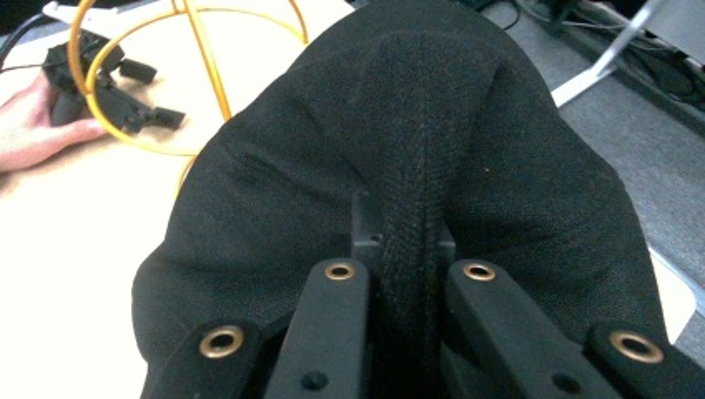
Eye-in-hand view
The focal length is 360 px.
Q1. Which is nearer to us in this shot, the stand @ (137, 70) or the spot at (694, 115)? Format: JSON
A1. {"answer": "stand @ (137, 70)"}

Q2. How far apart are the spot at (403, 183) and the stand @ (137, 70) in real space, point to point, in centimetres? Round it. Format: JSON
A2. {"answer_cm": 50}

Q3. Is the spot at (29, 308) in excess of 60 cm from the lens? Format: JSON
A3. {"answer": false}

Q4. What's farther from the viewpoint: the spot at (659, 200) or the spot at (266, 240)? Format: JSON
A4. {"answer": "spot at (659, 200)"}

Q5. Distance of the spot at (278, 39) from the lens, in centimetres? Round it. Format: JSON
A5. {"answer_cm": 55}

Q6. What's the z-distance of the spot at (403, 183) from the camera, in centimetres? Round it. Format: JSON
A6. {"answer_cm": 9}

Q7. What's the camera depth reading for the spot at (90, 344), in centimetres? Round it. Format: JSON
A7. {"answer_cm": 33}

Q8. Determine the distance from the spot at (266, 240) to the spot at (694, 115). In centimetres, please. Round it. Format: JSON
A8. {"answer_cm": 199}

